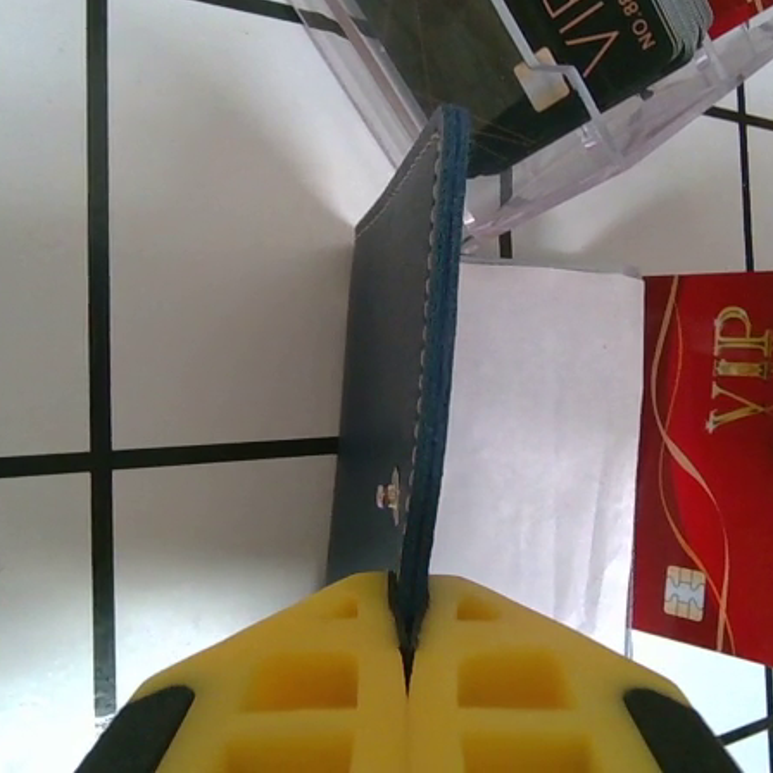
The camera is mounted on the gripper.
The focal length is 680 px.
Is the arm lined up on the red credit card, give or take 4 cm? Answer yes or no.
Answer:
no
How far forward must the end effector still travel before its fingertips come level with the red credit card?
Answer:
roughly 6.1 cm
